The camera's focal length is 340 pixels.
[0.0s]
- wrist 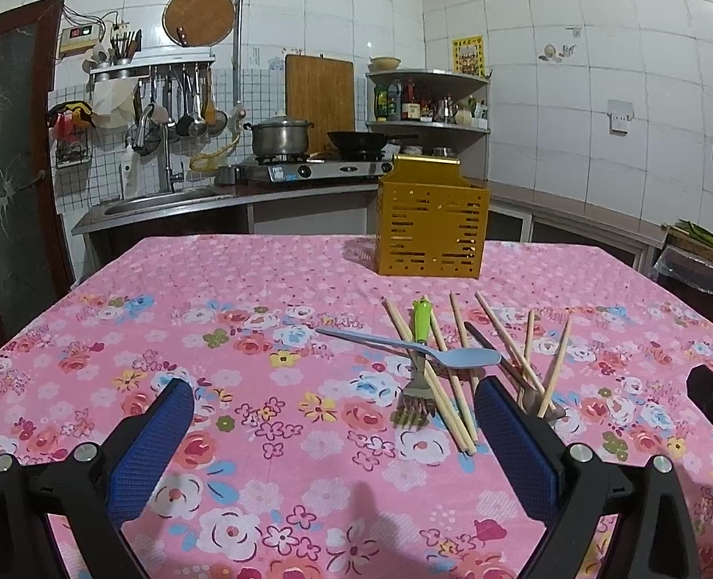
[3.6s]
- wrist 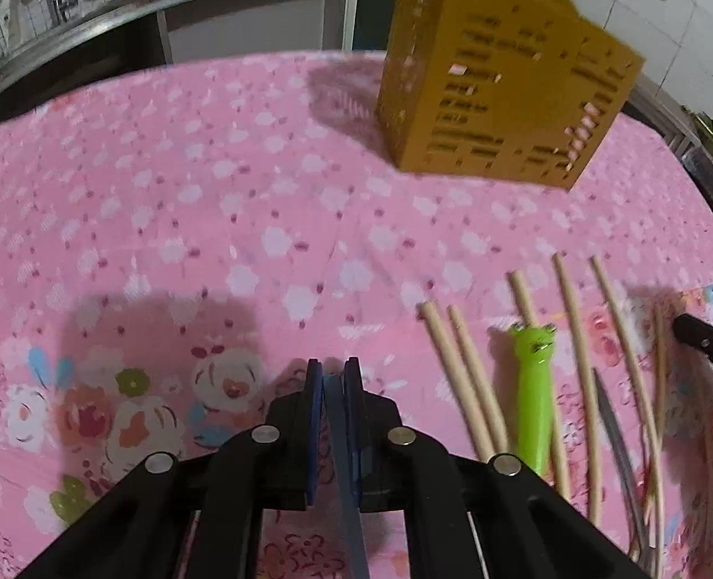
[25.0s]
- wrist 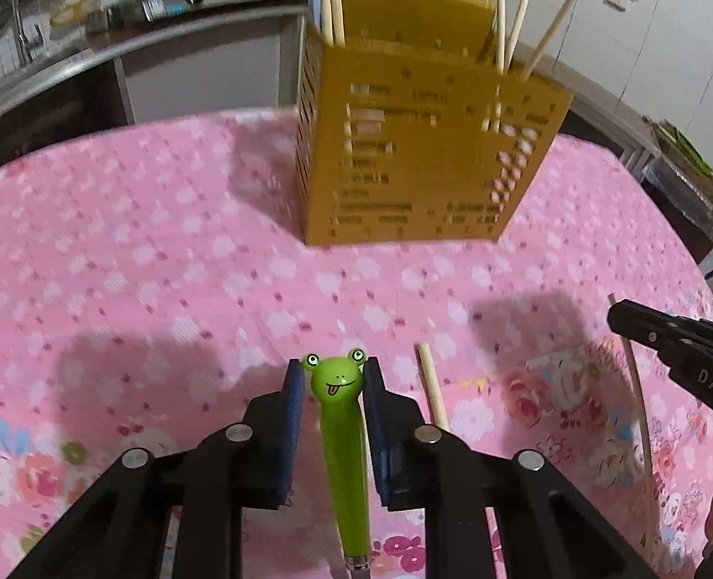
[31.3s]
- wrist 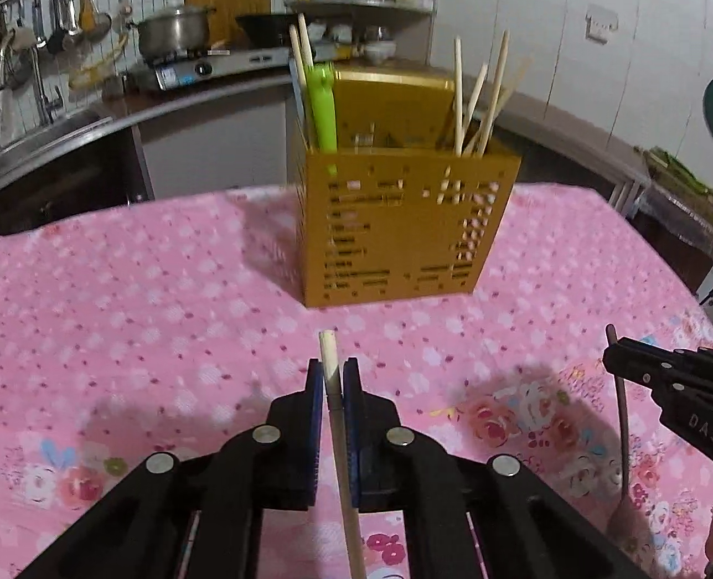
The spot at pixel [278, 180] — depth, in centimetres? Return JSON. {"value_cm": 127.8}
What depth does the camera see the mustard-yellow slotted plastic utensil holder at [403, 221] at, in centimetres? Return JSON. {"value_cm": 22.8}
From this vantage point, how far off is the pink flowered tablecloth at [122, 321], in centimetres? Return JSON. {"value_cm": 22.9}
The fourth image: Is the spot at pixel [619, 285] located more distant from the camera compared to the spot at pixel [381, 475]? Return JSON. {"value": true}
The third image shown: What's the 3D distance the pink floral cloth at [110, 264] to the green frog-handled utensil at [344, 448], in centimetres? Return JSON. {"value_cm": 18.3}
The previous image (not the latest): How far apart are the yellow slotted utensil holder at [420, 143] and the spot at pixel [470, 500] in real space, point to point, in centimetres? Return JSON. {"value_cm": 16.3}
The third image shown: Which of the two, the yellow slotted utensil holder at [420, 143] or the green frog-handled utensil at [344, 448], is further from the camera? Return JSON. {"value": "yellow slotted utensil holder"}
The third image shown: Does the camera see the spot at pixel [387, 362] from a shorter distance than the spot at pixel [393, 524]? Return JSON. {"value": false}
